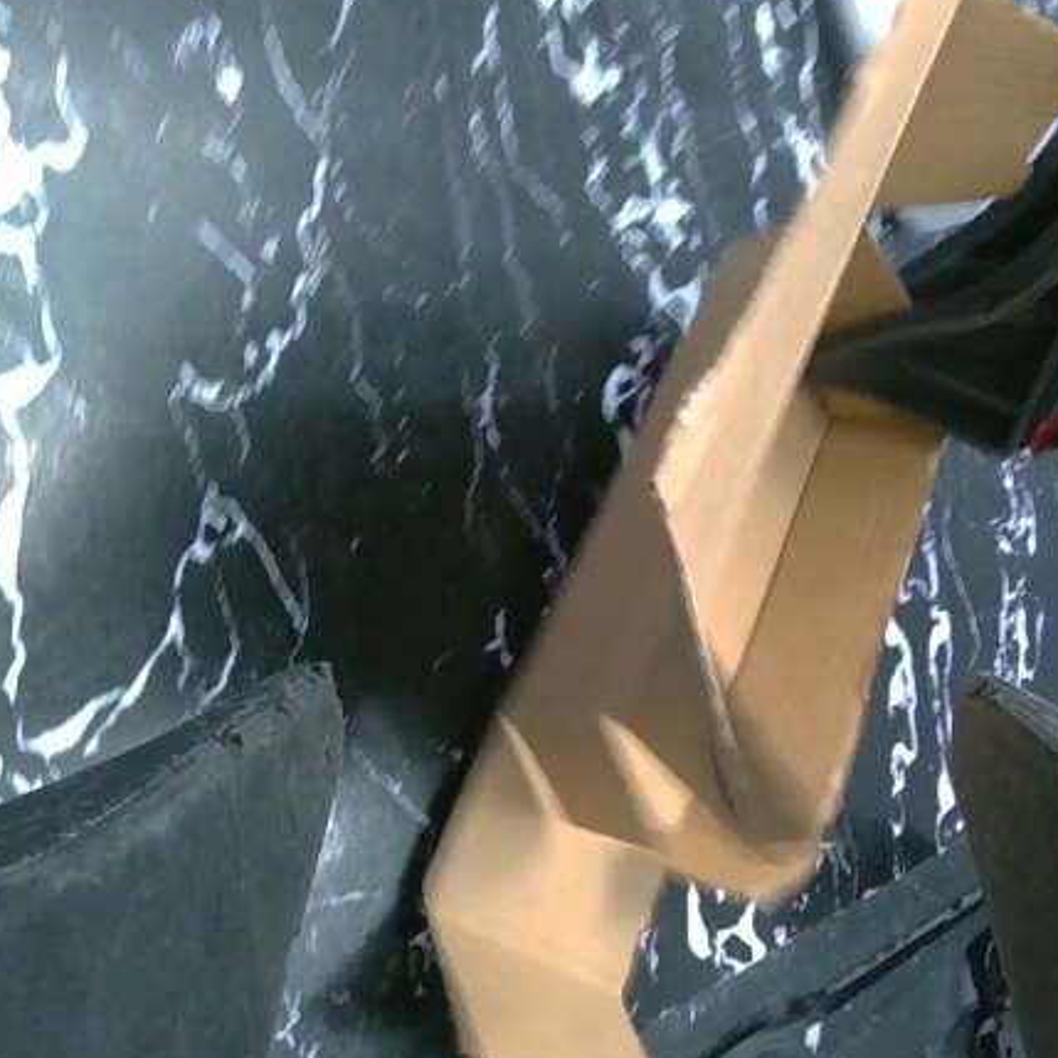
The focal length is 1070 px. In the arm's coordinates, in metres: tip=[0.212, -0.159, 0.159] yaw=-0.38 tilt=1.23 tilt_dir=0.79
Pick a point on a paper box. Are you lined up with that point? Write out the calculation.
Paper box: at (565, 864)
Spot straight below the gripper: (185, 716)
Error right in the picture ≈ 0.115 m
Error up in the picture ≈ -0.041 m
Picture right, in the arm's axes = (cos(yaw), sin(yaw)) = (cos(-0.38), sin(-0.38)) = (0.929, -0.371)
Picture up, in the arm's axes = (-sin(yaw), cos(yaw)) = (0.371, 0.929)
Move = error right × picture right + error up × picture up = 0.115 × (0.929, -0.371) + (-0.041) × (0.371, 0.929) = (0.092, -0.081) m
Goal = tip + move = (0.212, -0.159) + (0.092, -0.081) = (0.304, -0.240) m
Length of the move = √(0.092² + (-0.081)²) = 0.123 m
Lined up (within 0.02 m)? 0.123 ≥ 0.02, so no
